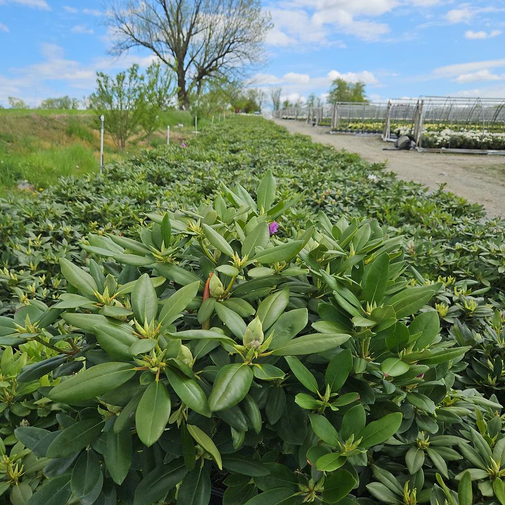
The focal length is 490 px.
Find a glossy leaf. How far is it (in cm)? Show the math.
Position in the image: (92, 382)
Edge pixels: (50, 397), (133, 367)
Size in pixels = √((133 − 50)² + (397 − 367)²) = 88 px
Actual size ≈ 10.4 cm
Distance = focal length × actual size / size in pixels = 490 × 10.4 / 88 = 57.9 cm
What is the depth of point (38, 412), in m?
0.73
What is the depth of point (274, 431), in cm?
62.6
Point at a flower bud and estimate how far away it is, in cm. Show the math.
Position in the image: (253, 334)
Edge pixels: (250, 348), (256, 315)
Size in pixels = √((256 − 250)² + (348 − 315)²) = 34 px
Actual size ≈ 4.0 cm
Distance = focal length × actual size / size in pixels = 490 × 4.0 / 34 = 57.6 cm
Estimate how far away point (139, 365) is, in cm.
58.7
